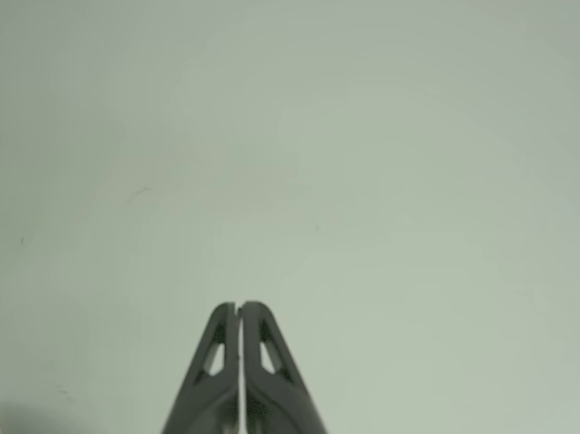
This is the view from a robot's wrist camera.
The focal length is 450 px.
- Say which is nearer to the lens: pixel (359, 317) or pixel (543, 63). Answer in JSON.
- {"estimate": "pixel (543, 63)"}
- Let me know the depth of pixel (14, 337). Use metres. Answer in JSON.
- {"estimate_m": 0.653}
- I'd like to know the distance between pixel (486, 160) and pixel (295, 211). Use metres. Answer in JSON.
- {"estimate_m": 0.254}
